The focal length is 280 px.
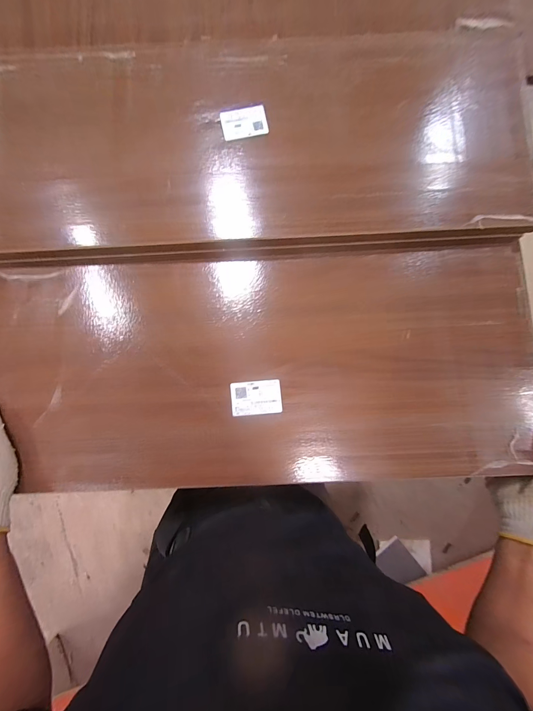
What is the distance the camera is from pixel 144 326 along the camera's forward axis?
14.19 inches

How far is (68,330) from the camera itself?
1.115ft

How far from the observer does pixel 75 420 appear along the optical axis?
316 millimetres

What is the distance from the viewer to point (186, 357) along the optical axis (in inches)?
14.00

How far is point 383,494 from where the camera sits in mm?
1153

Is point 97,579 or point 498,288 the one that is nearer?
point 498,288

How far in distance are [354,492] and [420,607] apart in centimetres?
103.6

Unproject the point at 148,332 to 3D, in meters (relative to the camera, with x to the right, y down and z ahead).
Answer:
(-0.157, -0.022, 0.359)

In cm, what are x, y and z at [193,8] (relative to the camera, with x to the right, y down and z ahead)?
(-10.6, -45.9, 43.5)

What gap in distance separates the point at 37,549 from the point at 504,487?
5.041ft

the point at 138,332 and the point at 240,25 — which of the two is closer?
the point at 138,332

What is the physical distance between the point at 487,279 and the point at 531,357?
0.111 meters

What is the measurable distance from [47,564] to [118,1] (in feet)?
5.332

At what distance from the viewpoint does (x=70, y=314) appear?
346 mm

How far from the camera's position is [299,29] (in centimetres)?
44.3

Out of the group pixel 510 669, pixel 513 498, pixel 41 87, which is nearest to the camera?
pixel 510 669

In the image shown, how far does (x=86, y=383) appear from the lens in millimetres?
331

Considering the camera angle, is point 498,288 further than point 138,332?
Yes

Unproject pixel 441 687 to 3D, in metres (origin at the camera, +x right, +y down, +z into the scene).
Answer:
(0.108, 0.209, 0.163)

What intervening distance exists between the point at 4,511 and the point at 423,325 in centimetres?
52.8

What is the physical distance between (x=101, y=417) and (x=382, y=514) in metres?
1.228

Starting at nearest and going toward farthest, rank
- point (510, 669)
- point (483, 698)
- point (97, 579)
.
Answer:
1. point (483, 698)
2. point (510, 669)
3. point (97, 579)

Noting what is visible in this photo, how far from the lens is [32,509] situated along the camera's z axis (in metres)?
1.006
